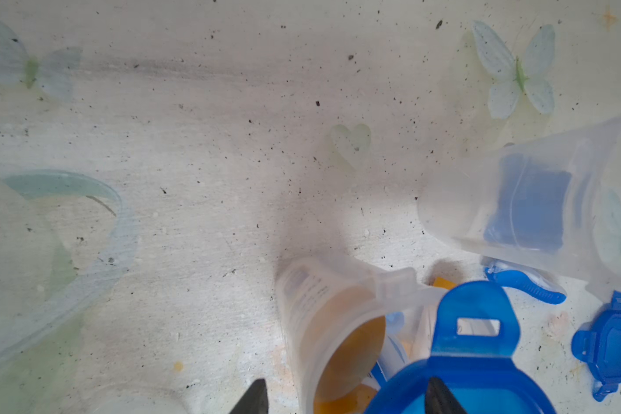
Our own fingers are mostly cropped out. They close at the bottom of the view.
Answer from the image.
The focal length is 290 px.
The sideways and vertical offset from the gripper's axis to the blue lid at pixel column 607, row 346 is 30.4 centimeters to the right and 18.2 centimeters down.
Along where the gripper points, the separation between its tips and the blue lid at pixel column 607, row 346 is 18.8 centimeters.
